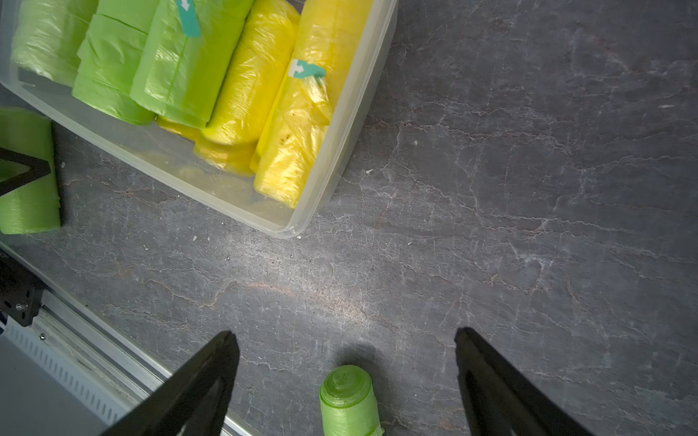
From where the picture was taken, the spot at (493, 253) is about 0.212 meters away.
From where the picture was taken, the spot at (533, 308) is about 0.208 meters away.
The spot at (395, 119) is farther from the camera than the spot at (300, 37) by 0.072 meters.
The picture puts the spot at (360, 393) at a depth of 0.210 meters.
